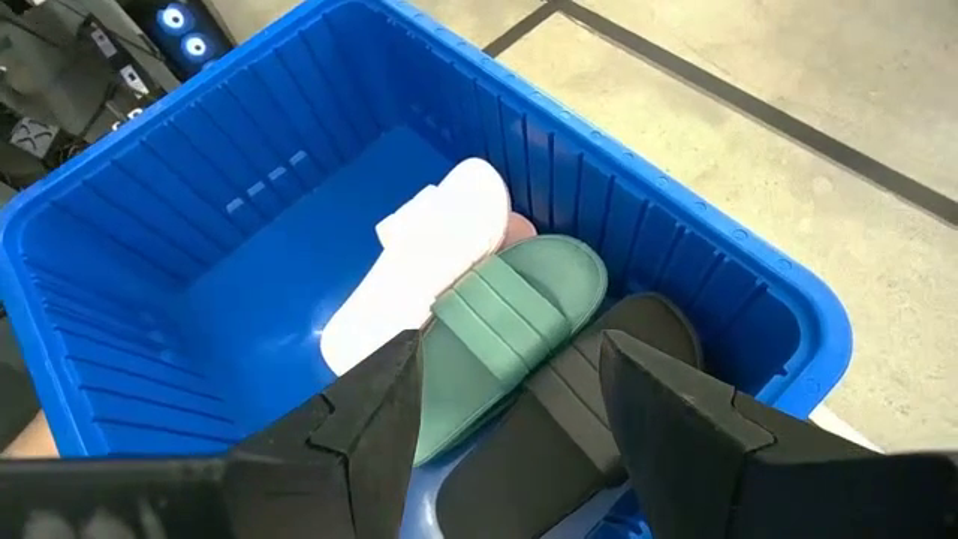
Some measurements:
the wide strap located at (511, 327) grip opening = 93 mm
deeper object, the black slide located at (544, 463) vs the bin located at (190, 246) = the bin
distance from camera to the wide strap located at (511, 327) = 387 mm
